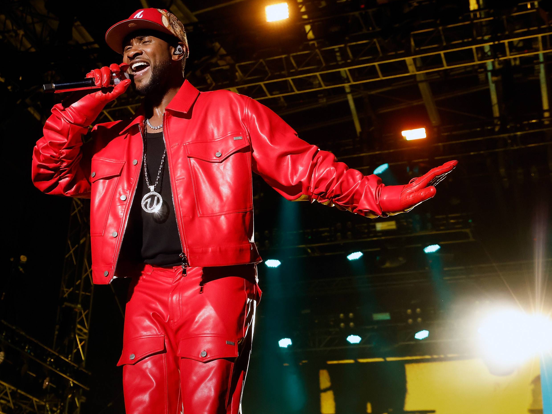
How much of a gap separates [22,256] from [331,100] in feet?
18.0

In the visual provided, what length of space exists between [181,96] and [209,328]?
0.81 metres

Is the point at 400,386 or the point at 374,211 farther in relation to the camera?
the point at 400,386

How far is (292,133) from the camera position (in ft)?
7.01

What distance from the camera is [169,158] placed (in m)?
2.05

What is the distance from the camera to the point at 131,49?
7.15 ft

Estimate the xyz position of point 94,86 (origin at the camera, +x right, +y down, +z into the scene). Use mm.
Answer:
(-562, -375, 1973)

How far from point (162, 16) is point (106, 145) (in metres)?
0.48

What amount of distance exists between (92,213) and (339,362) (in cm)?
1086

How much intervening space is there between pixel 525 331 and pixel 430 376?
6.19 ft

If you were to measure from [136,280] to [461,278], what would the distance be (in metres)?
10.5

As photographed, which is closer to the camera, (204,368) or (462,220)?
(204,368)

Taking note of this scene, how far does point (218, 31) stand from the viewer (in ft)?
25.8

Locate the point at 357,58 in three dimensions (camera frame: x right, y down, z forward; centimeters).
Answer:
(102, -186, 797)

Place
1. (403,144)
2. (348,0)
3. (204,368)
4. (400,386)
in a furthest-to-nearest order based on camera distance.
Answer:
(400,386) > (403,144) > (348,0) > (204,368)

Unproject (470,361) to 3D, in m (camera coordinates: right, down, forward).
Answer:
(3.57, 2.84, 11.62)

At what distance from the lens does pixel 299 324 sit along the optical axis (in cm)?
1207

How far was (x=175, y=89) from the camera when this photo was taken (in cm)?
226

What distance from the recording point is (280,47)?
7832 mm

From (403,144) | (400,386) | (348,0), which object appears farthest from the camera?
(400,386)

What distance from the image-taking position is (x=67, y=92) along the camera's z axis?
6.73ft

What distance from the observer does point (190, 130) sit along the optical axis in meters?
2.10

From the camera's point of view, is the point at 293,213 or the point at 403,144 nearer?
the point at 403,144
